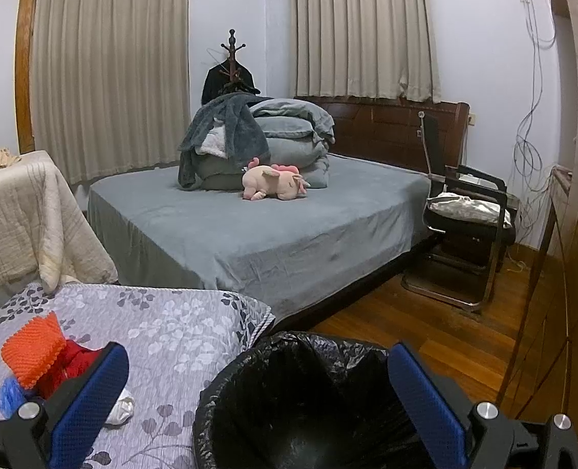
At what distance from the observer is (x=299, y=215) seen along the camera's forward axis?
122.8 cm

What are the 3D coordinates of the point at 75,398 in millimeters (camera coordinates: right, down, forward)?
(-64, 49, 69)

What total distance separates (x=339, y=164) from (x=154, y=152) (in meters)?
1.637

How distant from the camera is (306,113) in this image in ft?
5.054

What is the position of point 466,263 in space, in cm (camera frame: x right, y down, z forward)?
(115.1, 16.1, 179.0)

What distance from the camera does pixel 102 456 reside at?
0.256 m

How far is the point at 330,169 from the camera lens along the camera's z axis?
6.903ft

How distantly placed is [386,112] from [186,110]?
5.890 feet

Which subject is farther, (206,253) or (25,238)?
(206,253)

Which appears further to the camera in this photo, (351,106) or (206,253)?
(351,106)

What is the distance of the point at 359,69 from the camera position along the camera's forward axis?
2.384m

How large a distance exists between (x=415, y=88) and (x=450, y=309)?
1.667 meters

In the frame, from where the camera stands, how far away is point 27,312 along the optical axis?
49.7 cm

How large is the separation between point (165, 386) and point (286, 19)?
3509mm

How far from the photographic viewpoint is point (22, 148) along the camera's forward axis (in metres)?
1.760

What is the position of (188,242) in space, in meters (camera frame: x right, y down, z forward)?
(-0.317, 0.023, 0.955)

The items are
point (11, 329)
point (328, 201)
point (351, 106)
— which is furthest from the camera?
point (351, 106)

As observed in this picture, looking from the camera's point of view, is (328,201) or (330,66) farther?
(330,66)

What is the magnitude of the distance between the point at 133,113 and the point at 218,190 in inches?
55.64

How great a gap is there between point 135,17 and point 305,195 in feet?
7.515

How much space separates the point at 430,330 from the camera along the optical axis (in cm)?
126.4

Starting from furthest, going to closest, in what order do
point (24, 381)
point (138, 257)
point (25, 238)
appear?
point (138, 257) > point (25, 238) > point (24, 381)

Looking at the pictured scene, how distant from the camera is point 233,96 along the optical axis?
1.622m
